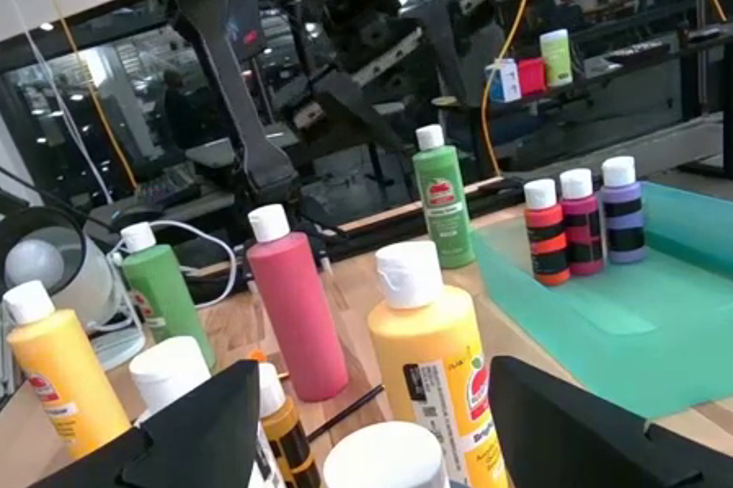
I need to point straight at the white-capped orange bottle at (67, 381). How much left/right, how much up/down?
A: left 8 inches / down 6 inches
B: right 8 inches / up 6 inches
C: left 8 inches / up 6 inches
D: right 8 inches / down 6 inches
A
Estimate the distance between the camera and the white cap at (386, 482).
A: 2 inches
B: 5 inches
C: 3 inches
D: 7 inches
B
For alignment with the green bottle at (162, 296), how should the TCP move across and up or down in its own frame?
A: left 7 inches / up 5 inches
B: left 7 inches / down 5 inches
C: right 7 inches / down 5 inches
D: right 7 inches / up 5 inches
B
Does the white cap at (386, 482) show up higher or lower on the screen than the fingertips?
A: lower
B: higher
A
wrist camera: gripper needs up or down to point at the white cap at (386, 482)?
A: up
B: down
B
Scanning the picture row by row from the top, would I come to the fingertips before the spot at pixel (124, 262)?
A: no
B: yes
A
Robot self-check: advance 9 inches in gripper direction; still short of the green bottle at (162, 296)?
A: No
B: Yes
B
